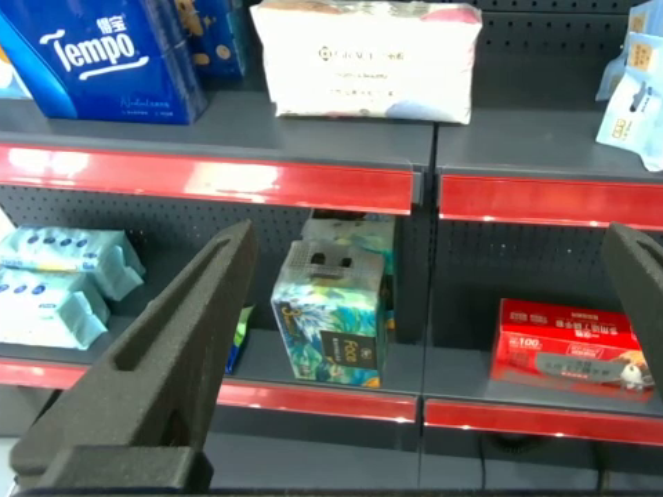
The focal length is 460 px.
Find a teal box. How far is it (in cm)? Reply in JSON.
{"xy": [326, 303], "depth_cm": 55.8}
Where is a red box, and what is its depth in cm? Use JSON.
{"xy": [567, 347], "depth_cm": 62.6}
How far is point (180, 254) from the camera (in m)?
0.855
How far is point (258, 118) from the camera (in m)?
0.463
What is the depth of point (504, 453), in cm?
90.5
